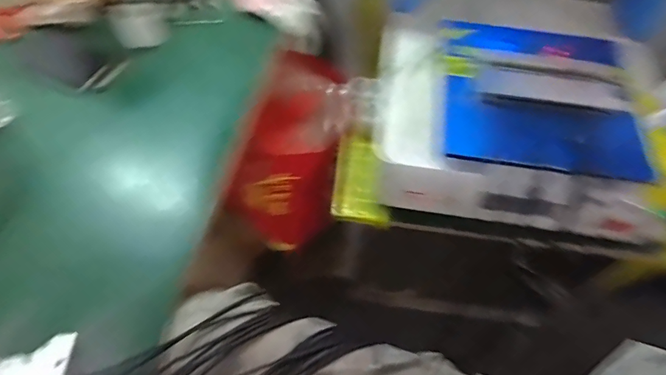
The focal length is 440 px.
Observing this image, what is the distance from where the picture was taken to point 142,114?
2.113ft

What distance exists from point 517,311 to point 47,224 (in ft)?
3.473

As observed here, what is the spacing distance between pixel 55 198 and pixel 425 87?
56.8cm

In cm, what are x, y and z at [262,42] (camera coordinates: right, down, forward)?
(-11.5, -23.8, 71.6)

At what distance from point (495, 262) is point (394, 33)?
640 mm

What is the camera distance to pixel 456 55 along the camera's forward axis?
0.708 m

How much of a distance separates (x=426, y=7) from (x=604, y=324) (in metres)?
0.886

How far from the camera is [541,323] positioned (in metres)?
1.128

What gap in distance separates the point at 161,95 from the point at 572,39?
65.3 cm

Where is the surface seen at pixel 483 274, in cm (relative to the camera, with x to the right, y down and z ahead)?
(38.5, 22.3, 112.6)

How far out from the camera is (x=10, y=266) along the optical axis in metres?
0.560

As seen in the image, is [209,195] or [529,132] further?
[209,195]

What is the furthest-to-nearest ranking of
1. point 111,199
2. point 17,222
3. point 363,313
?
1. point 363,313
2. point 111,199
3. point 17,222

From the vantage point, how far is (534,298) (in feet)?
3.660

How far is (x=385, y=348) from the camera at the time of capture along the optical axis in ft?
1.715

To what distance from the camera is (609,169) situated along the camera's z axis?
595 millimetres

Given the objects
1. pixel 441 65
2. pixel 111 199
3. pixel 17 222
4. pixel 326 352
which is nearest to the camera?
pixel 326 352

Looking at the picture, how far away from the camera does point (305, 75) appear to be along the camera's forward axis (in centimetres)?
86.2

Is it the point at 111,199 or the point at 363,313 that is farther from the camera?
the point at 363,313

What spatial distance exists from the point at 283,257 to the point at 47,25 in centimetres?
61.0

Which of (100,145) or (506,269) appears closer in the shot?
(100,145)

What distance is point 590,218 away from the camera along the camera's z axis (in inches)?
26.96

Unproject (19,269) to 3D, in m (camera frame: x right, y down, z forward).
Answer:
(-0.406, 0.106, 0.565)
